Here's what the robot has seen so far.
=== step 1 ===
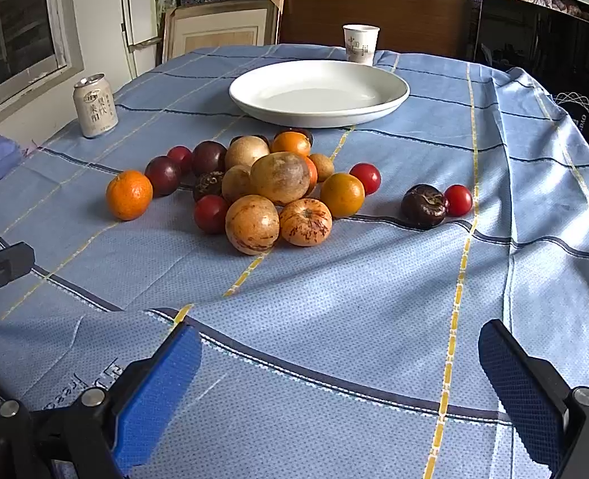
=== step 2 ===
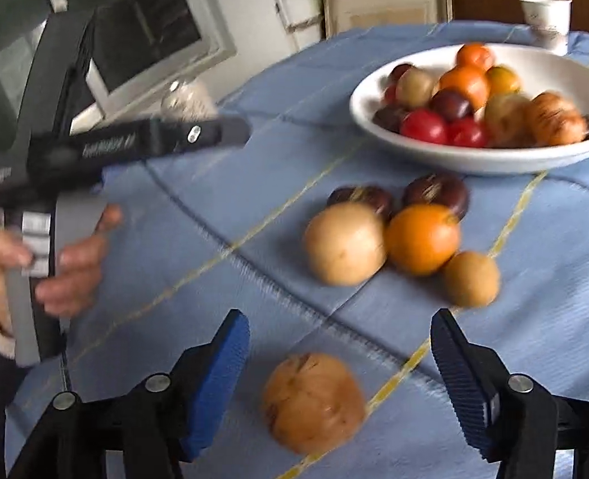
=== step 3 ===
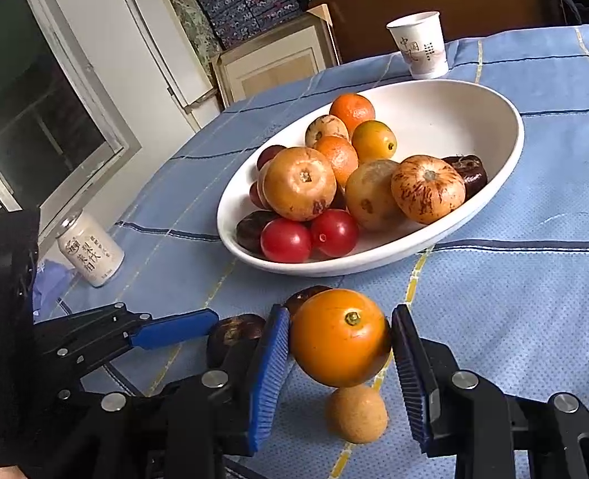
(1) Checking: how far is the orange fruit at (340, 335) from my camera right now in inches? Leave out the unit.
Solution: 4.3
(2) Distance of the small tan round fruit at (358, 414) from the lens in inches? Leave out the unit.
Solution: 5.2
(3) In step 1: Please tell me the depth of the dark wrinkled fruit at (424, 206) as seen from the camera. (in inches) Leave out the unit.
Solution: 10.6
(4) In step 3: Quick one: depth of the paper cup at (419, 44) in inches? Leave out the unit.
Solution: 14.4
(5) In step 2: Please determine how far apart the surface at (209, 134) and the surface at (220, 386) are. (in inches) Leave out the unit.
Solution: 5.2
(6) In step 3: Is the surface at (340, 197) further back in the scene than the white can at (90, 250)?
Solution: No.
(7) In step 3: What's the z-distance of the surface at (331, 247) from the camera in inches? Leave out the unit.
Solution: 8.2
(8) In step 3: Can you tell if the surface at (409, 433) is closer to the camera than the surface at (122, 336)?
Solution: Yes.
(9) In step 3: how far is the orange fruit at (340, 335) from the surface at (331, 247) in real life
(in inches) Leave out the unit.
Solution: 4.0
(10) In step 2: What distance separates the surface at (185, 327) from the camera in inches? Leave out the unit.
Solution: 8.4
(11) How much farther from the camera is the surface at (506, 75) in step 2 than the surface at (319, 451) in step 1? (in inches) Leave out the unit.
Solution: 3.6
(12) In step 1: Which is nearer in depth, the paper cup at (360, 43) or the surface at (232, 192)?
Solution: surface at (232, 192)
